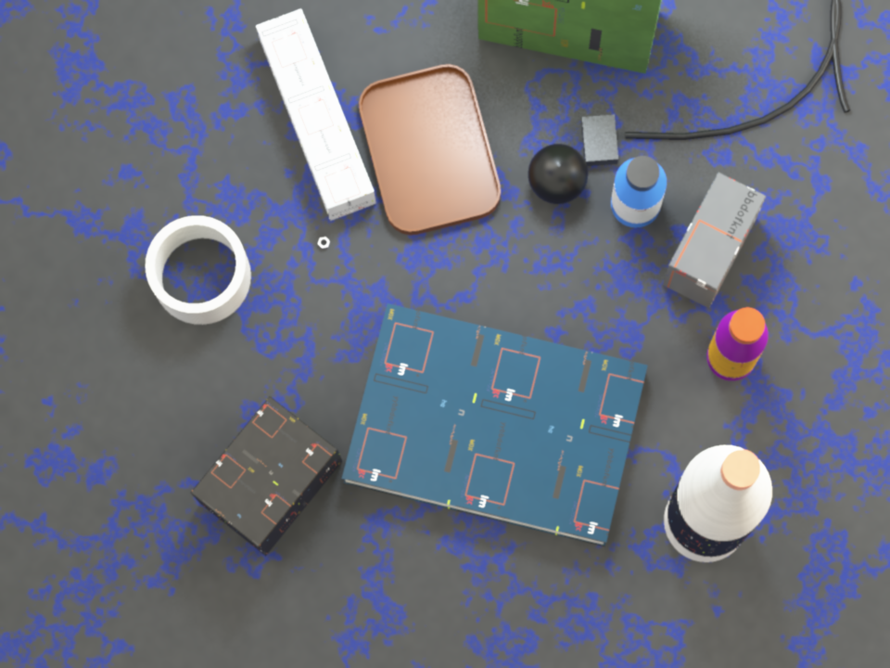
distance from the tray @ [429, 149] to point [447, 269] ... 0.12 m
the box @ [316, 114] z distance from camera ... 2.08 m
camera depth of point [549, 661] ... 2.01 m
